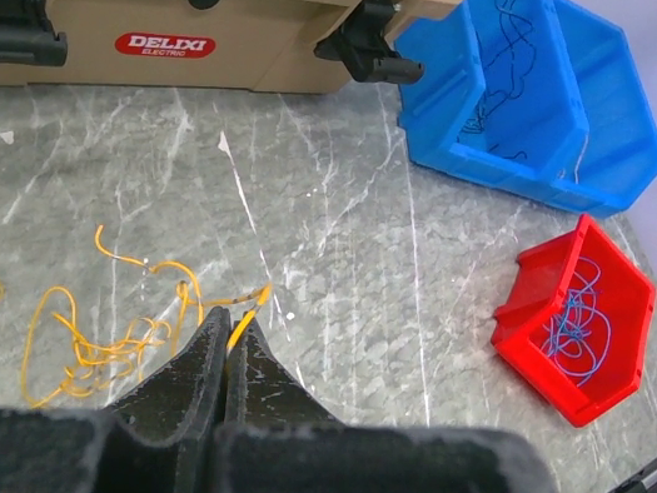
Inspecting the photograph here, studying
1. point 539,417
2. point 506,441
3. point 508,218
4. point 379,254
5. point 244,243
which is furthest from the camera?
point 508,218

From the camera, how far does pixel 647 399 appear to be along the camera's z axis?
27.01 inches

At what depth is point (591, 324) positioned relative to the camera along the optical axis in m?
0.62

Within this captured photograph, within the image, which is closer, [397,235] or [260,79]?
[260,79]

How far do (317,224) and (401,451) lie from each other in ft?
1.55

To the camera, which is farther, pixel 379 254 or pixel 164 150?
pixel 379 254

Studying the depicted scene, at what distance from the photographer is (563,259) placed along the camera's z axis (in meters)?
0.58

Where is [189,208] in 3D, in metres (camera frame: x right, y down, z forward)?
(-0.114, -0.031, 0.435)

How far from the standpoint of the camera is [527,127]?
649 millimetres

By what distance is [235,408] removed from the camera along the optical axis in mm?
80

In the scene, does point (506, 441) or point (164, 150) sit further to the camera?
point (164, 150)

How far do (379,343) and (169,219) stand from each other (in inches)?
8.50

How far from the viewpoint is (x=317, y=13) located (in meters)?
0.41

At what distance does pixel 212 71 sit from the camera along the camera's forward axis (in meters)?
0.46

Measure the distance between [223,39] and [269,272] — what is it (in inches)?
7.48

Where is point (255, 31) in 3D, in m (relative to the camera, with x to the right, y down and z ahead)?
(-0.057, -0.167, 0.419)

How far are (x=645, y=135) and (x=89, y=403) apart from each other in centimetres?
68.5

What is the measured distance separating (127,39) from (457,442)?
0.41 metres

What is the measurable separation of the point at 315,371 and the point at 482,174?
0.973 feet

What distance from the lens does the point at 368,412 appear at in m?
0.46

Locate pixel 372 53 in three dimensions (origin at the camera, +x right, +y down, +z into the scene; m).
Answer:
(0.031, -0.142, 0.408)

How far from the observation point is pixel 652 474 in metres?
0.64

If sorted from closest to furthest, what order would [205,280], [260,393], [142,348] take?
[260,393]
[142,348]
[205,280]
